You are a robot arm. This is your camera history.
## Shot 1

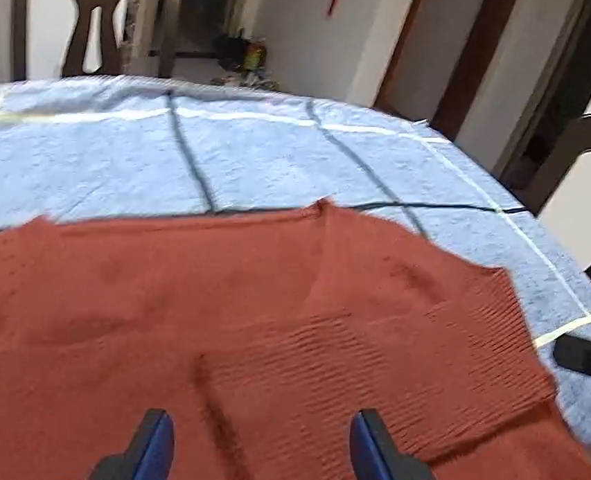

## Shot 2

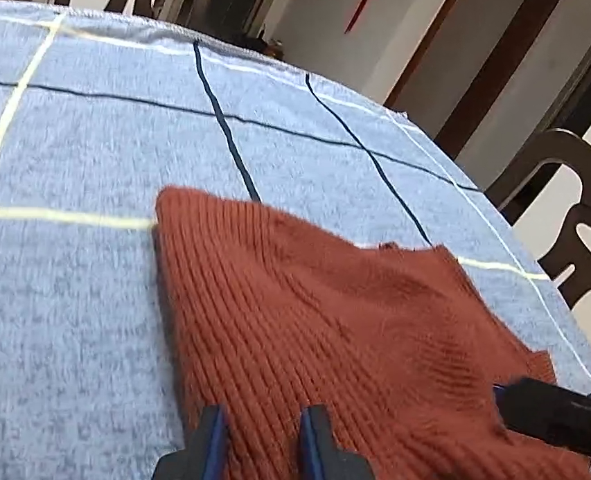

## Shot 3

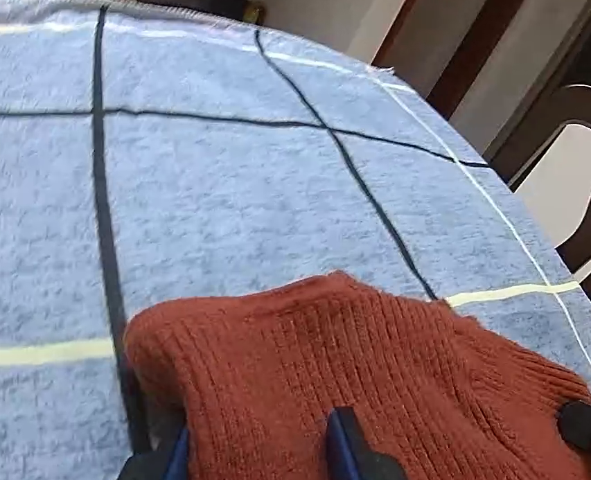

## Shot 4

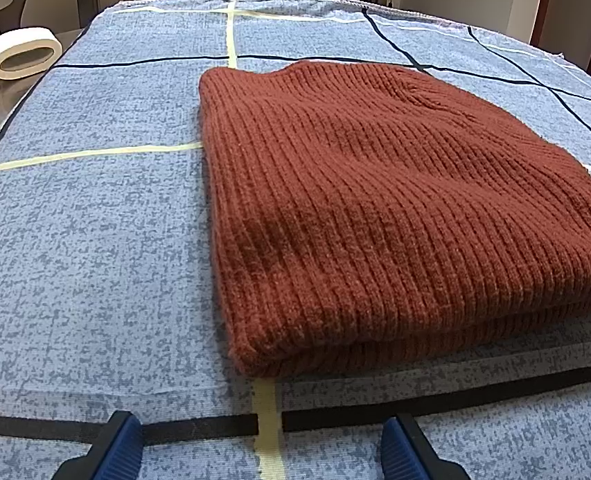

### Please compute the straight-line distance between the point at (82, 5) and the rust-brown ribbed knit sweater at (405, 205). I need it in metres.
0.755 m

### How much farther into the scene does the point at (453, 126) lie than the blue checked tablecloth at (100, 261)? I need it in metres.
0.033 m

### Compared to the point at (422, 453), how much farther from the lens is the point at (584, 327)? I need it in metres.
0.064 m

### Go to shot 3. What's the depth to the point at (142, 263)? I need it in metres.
0.164 m

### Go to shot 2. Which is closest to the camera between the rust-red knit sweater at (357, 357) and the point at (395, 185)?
the rust-red knit sweater at (357, 357)

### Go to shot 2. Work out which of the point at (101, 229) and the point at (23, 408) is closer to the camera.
the point at (23, 408)

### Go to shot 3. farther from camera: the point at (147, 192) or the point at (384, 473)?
the point at (147, 192)

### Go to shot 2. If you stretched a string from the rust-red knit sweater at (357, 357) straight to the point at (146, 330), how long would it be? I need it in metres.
0.086 m

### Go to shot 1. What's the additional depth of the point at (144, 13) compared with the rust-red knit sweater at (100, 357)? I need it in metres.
2.496 m

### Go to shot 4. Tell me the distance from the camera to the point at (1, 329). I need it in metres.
0.126 m

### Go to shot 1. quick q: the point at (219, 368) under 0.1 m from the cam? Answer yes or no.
no

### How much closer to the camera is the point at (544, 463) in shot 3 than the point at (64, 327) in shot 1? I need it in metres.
0.039 m

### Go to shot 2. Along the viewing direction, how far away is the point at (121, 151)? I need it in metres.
0.256 m

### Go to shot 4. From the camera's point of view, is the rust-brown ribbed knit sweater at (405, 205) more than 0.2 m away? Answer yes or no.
no

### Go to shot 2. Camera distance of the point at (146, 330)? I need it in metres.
0.164 m

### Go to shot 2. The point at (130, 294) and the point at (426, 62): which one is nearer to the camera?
the point at (130, 294)

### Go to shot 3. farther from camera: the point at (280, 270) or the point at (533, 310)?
the point at (533, 310)

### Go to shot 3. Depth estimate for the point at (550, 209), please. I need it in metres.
0.526 m

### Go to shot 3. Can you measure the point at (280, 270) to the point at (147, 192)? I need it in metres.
0.073 m

